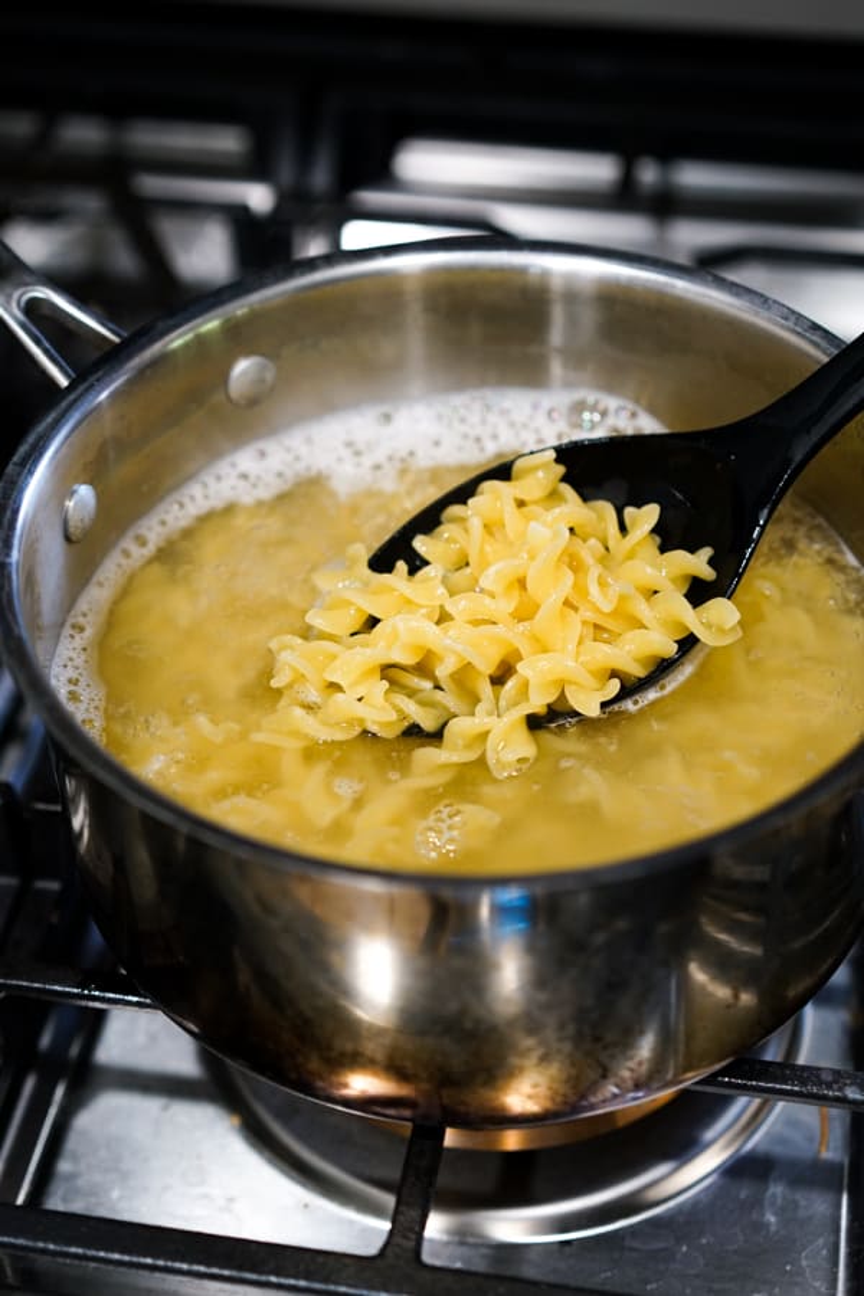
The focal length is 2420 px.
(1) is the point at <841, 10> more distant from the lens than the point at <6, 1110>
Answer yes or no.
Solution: yes
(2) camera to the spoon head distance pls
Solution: 60.8 centimetres
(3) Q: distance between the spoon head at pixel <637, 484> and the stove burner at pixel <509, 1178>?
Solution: 17.7 centimetres
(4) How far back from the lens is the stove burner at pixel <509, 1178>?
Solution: 53.8 centimetres
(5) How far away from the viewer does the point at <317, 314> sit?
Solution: 62.2 centimetres
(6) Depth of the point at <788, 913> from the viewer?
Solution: 48.8 centimetres
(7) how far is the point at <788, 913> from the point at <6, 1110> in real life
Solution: 18.5 centimetres
